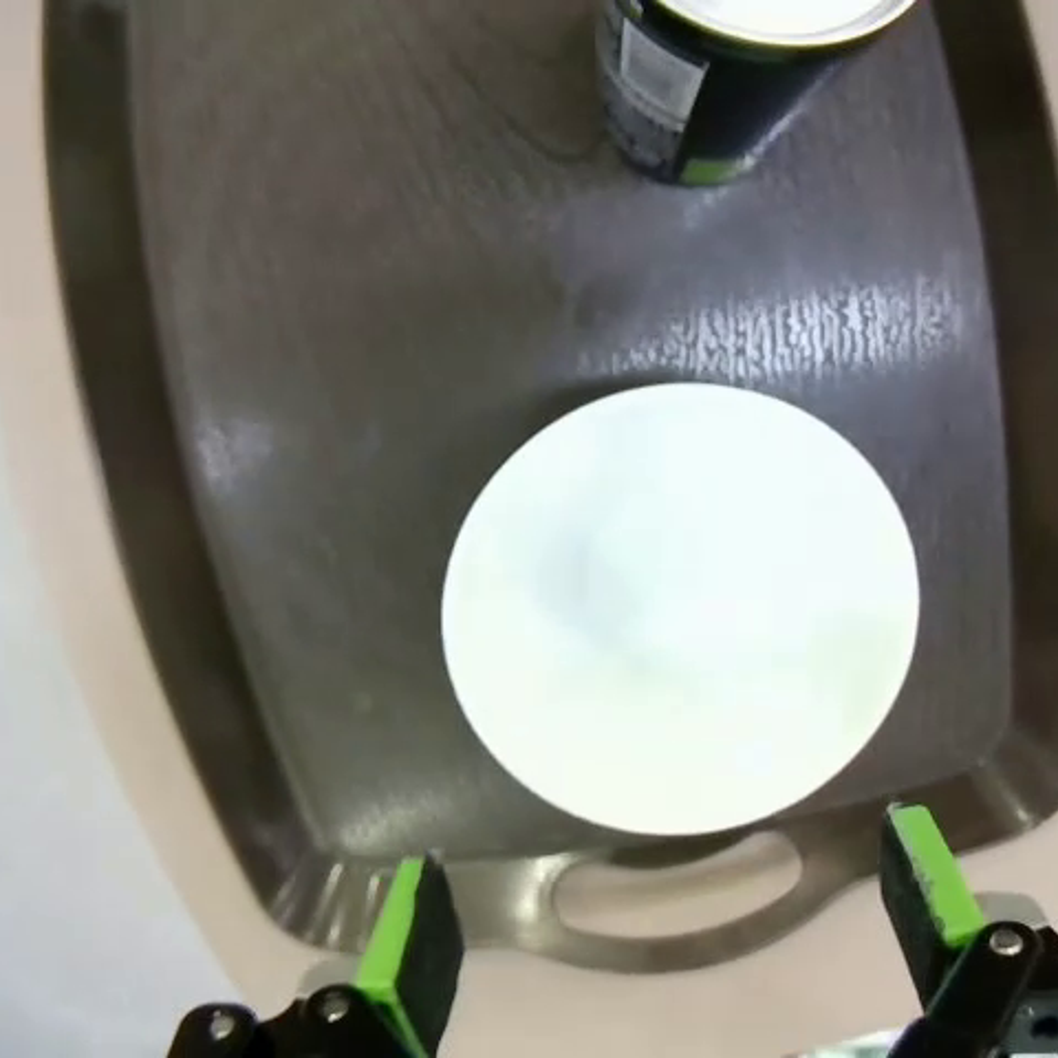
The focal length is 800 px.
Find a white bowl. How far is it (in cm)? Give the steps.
Location: (682, 583)
Edges: (444, 609), (918, 609)
Apparent size = 918 - 444 = 474 px
Actual size ≈ 10.8 cm
Depth = focal length × actual size / apparent size = 800 × 10.8 / 474 = 18.2 cm
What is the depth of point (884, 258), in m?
0.21
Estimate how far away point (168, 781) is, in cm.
24.3
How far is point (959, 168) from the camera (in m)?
0.21
